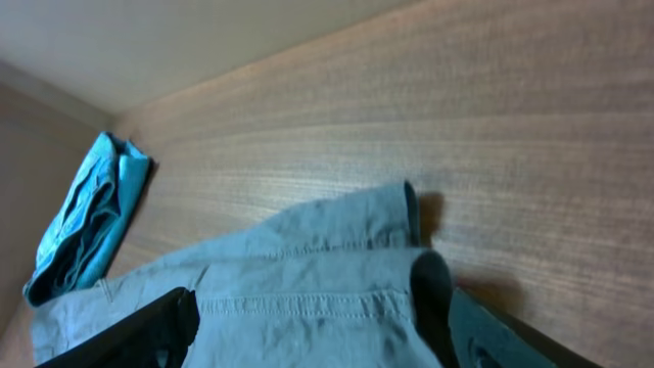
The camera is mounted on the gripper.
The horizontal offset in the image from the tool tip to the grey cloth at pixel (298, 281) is 1.5 cm left.
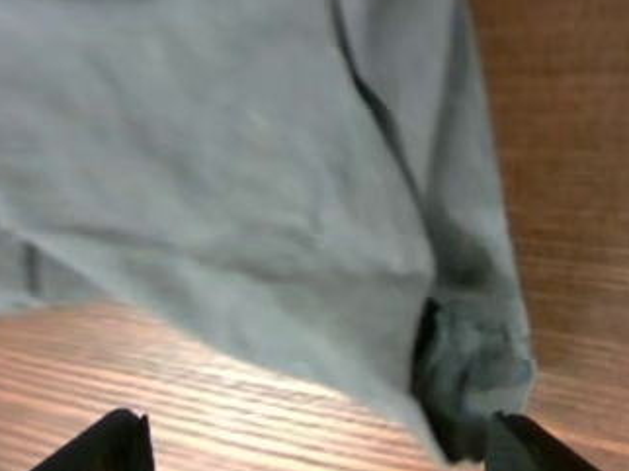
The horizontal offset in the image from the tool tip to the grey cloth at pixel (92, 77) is 7.5 cm left.
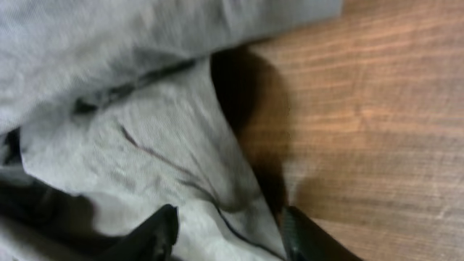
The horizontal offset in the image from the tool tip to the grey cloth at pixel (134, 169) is 4.4 cm left.
